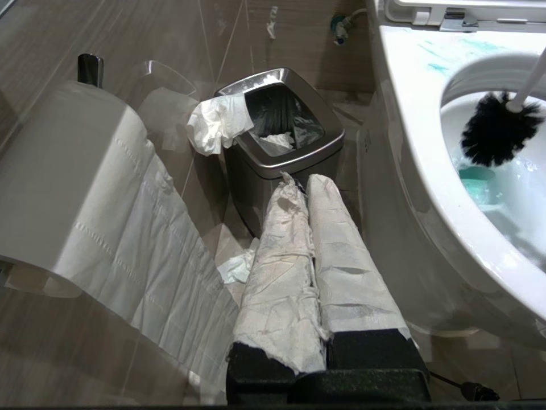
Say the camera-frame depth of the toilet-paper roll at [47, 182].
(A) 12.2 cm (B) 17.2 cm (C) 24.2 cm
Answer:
(B)
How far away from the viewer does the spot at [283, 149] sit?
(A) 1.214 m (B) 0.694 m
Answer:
(B)
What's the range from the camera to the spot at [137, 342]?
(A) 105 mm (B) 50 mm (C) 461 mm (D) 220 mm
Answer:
(C)
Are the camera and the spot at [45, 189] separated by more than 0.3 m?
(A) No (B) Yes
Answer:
(A)
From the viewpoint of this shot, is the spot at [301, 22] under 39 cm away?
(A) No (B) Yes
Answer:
(A)
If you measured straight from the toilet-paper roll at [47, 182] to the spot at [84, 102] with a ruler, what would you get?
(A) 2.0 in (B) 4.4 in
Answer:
(A)
